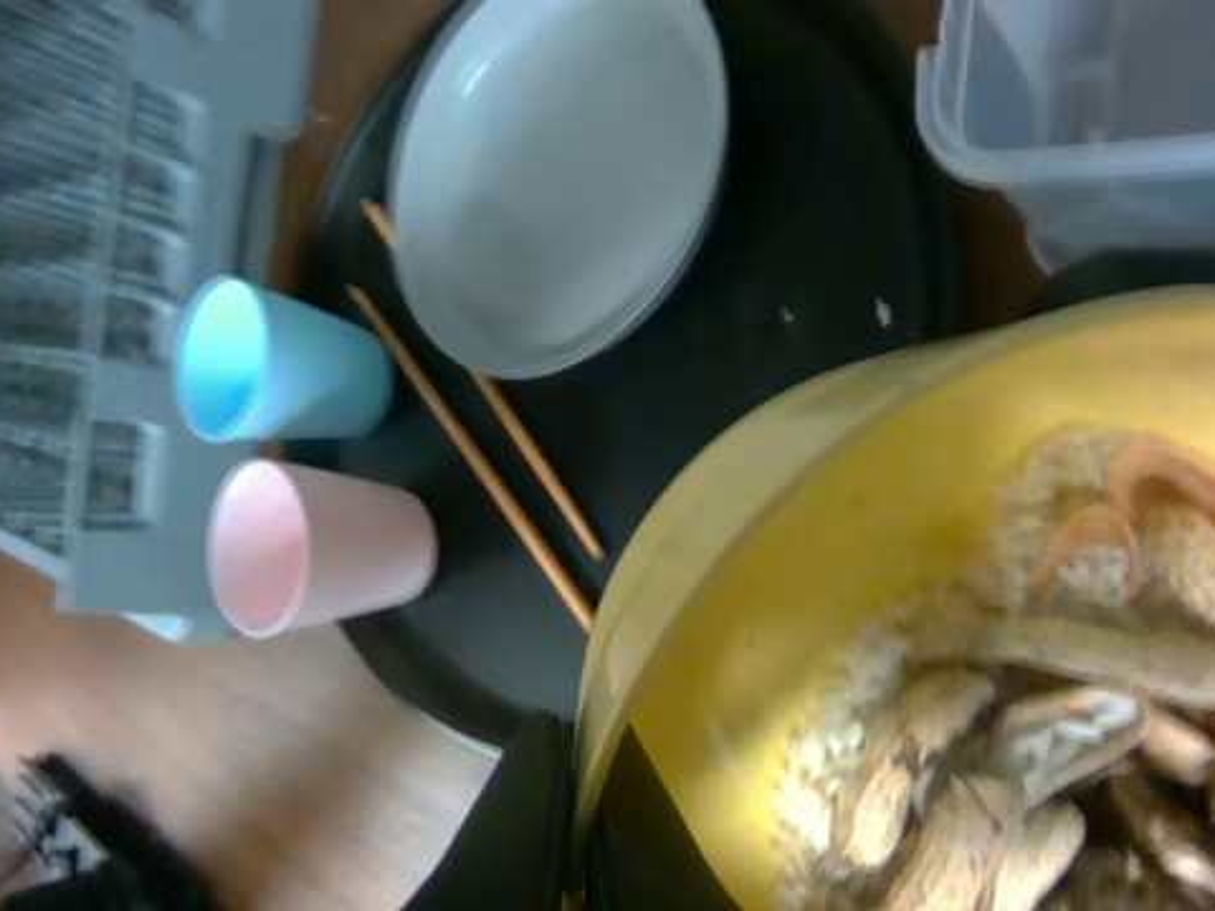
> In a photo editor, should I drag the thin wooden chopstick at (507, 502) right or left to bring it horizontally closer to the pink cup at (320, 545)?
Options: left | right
left
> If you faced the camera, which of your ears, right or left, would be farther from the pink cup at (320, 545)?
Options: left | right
left
